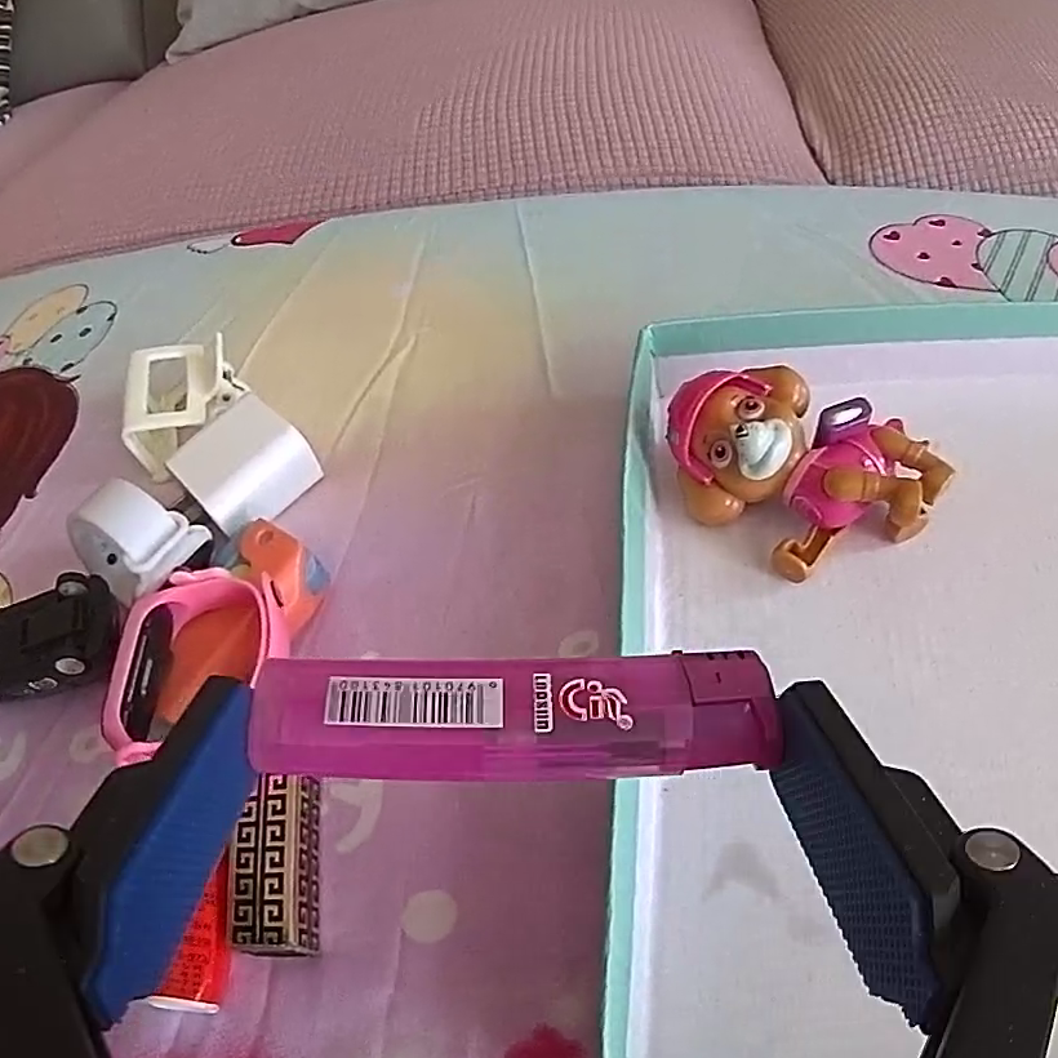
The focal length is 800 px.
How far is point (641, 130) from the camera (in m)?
0.44
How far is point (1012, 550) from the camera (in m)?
0.20
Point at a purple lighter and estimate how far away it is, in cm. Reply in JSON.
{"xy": [610, 718], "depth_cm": 11.1}
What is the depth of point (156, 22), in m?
0.90
